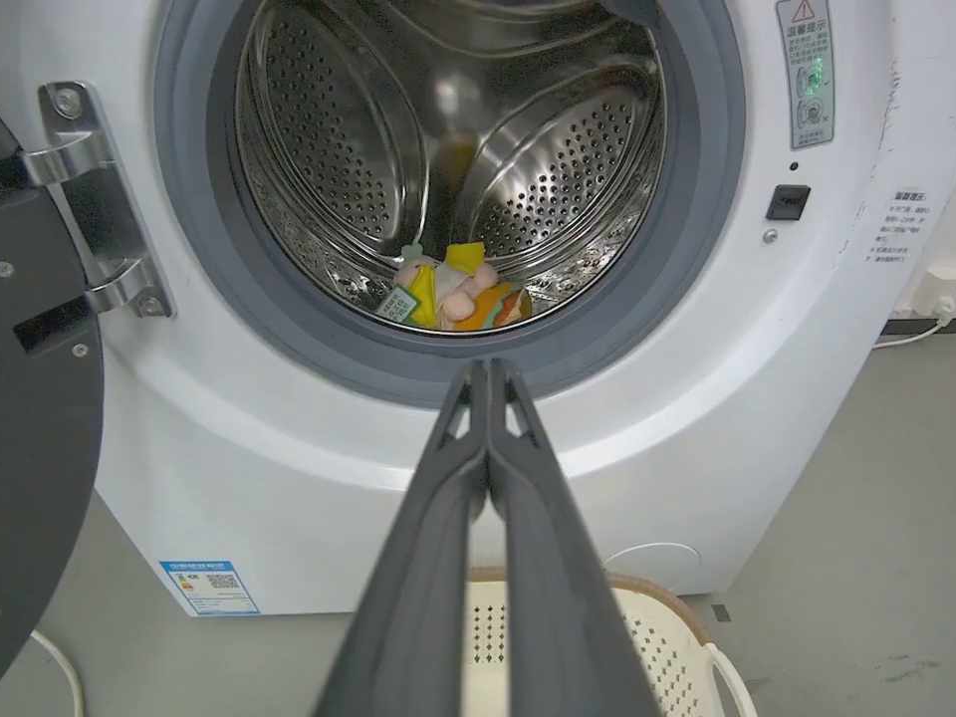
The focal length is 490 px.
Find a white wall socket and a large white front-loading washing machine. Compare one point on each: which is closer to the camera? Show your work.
White wall socket: at (944, 282), depth ≈ 99.0 cm
Large white front-loading washing machine: at (691, 155), depth ≈ 30.3 cm
Depths: 30.3 < 99.0
Answer: large white front-loading washing machine
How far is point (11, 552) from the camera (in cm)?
26.7
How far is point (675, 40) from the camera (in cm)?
26.0
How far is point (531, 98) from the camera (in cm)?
61.4
